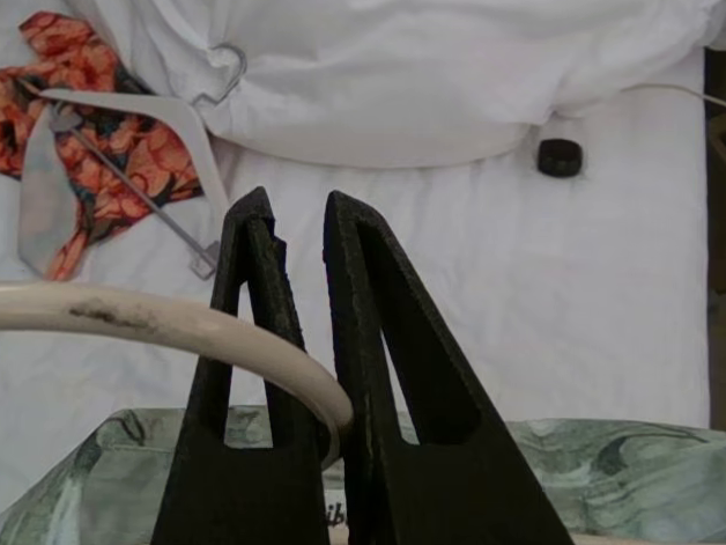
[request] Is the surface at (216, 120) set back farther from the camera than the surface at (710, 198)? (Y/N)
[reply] N.
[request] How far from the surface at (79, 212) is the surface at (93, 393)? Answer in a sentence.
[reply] From the surface at (93, 393) to the surface at (79, 212) it is 245 millimeters.
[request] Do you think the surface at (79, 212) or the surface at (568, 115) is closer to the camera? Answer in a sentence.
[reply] Between the surface at (79, 212) and the surface at (568, 115), the lens is nearest to the surface at (79, 212).
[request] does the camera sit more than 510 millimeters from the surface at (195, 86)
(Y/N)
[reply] Y.
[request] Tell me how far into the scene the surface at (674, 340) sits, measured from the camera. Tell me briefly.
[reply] The surface at (674, 340) sits 892 millimeters from the camera.
